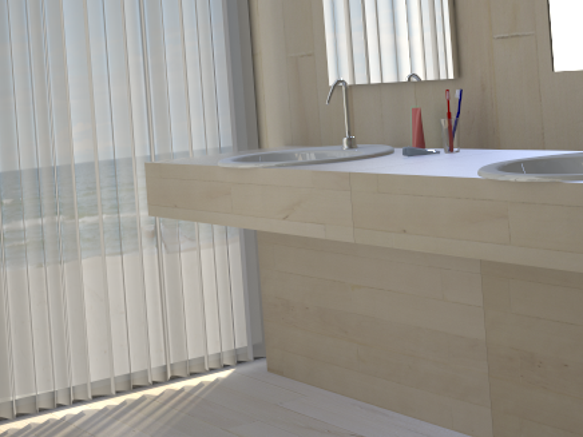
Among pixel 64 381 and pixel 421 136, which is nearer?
pixel 421 136

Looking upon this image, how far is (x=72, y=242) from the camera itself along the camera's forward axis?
3.95 metres

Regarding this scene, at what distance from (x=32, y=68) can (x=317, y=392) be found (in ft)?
4.54

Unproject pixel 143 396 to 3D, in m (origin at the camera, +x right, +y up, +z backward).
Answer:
(-0.48, -0.58, -4.11)

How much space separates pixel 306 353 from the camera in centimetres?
401

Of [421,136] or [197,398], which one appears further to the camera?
[197,398]

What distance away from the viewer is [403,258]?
11.4 feet

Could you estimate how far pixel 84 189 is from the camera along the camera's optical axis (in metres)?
3.97

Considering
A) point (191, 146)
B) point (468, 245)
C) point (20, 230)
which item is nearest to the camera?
point (468, 245)

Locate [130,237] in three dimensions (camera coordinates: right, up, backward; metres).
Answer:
(-0.53, -0.06, -4.07)

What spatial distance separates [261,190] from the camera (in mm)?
3328

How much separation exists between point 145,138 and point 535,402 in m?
1.66

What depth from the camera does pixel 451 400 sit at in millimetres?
3371

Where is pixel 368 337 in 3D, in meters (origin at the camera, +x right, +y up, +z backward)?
(0.24, -0.36, -3.69)

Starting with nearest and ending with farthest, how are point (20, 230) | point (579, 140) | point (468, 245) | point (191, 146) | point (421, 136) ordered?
point (468, 245)
point (579, 140)
point (421, 136)
point (20, 230)
point (191, 146)

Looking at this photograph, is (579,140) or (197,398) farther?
(197,398)

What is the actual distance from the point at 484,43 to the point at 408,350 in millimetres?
931

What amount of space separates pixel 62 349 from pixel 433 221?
170 cm

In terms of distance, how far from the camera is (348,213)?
297 cm

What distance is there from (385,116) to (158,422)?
1.16m

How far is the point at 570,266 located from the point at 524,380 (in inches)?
33.0

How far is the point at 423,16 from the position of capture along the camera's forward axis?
135 inches

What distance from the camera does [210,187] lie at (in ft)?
11.8
